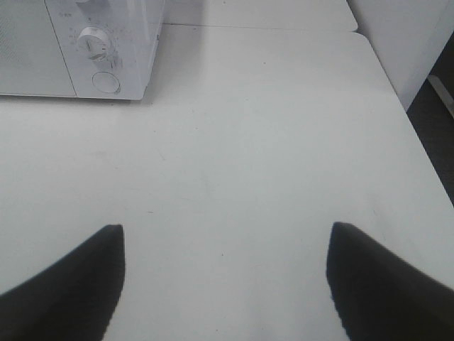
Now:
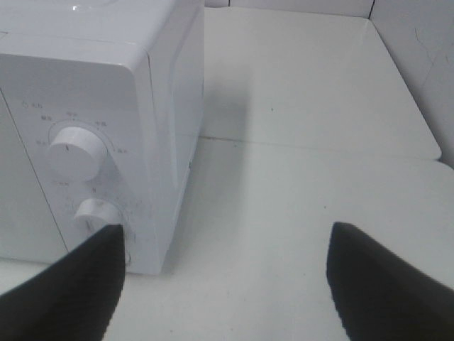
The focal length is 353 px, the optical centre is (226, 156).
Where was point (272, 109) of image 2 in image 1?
[225, 2]
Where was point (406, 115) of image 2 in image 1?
[334, 3]
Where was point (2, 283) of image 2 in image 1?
[24, 114]
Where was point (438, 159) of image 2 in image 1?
[356, 30]
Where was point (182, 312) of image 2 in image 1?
[161, 123]
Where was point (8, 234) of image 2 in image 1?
[26, 70]
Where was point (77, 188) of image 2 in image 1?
[77, 17]
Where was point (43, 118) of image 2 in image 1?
out of view
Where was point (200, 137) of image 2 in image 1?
[165, 22]
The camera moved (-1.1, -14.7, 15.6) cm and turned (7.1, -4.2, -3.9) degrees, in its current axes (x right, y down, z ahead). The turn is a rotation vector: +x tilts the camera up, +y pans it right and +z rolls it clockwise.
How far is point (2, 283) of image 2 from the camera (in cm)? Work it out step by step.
Same point in image 1: (24, 114)
Lens distortion: small
With the camera's turn undone = (24, 114) rotated by (-7.1, 4.2, 3.9) degrees = (60, 147)
Parallax in y = 147 - 283 = -136 px
Pixels from centre = 147 - 156 = -9 px
Depth = (focal length * move down - pixels from centre * move ahead) / parallax = (353 * (-14.7) - (-9) * 15.6) / (-136) = (-5189.1 - (-140.4)) / (-136) = -5048.7 / (-136) = 37.1 cm
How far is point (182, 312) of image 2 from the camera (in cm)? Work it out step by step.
Same point in image 1: (161, 123)
Lens distortion: small
With the camera's turn undone = (161, 123) rotated by (-7.1, 4.2, 3.9) degrees = (189, 164)
Parallax in y = 164 - 312 = -148 px
Pixels from centre = 164 - 156 = 8 px
Depth = (focal length * move down - pixels from centre * move ahead) / parallax = (353 * (-14.7) - 8 * 15.6) / (-148) = (-5189.1 - 124.8) / (-148) = -5313.9 / (-148) = 35.9 cm
